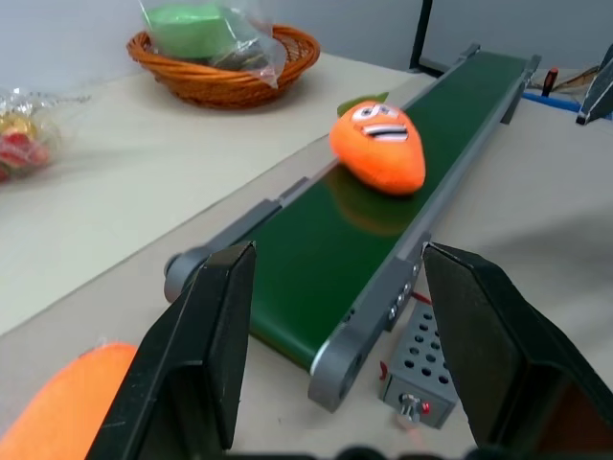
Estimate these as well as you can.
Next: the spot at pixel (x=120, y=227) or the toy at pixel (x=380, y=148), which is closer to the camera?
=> The toy at pixel (x=380, y=148)
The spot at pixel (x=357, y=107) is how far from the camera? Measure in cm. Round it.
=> 28 cm
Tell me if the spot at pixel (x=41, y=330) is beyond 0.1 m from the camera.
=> Yes
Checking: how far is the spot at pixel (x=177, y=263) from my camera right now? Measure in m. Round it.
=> 0.21 m
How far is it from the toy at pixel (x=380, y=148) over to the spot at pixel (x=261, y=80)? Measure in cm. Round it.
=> 29 cm
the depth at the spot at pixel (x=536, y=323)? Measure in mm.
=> 66 mm
